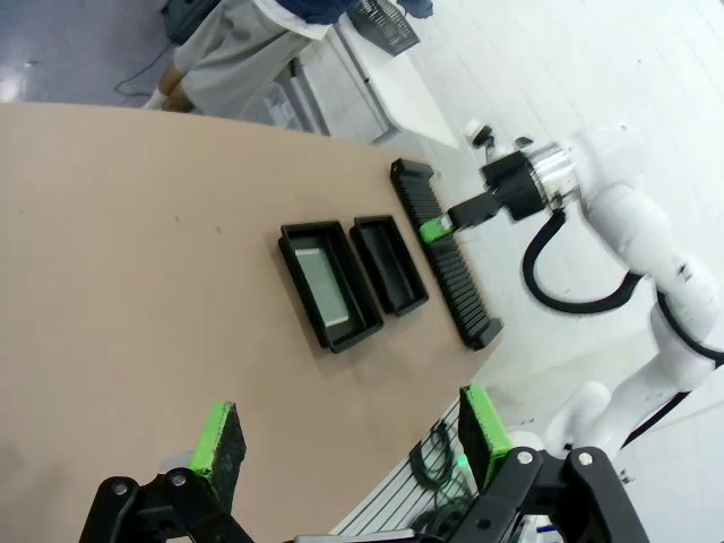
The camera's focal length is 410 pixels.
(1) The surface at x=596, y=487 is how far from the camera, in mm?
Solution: 77
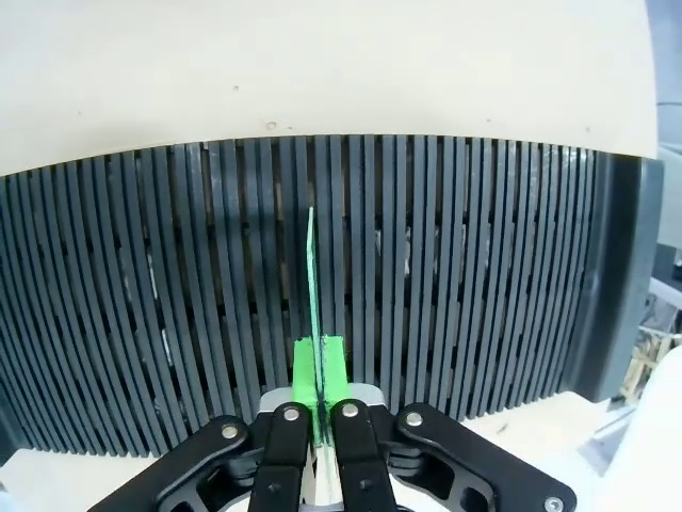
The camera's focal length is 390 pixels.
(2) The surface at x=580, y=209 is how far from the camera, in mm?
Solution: 204
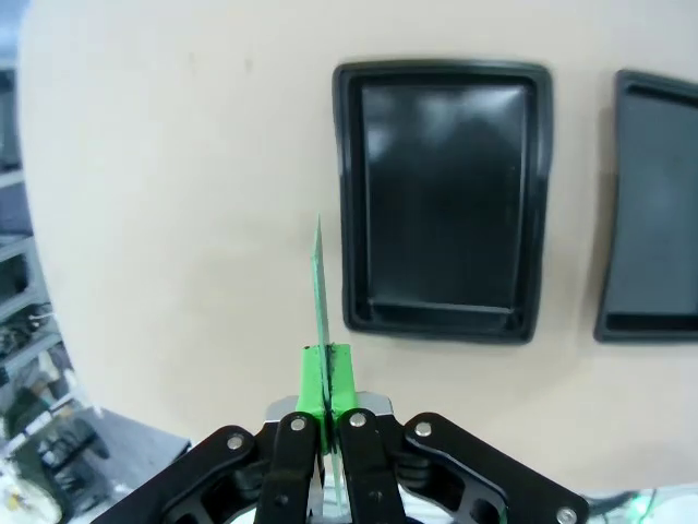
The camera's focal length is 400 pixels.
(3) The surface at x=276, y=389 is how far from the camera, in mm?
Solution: 371
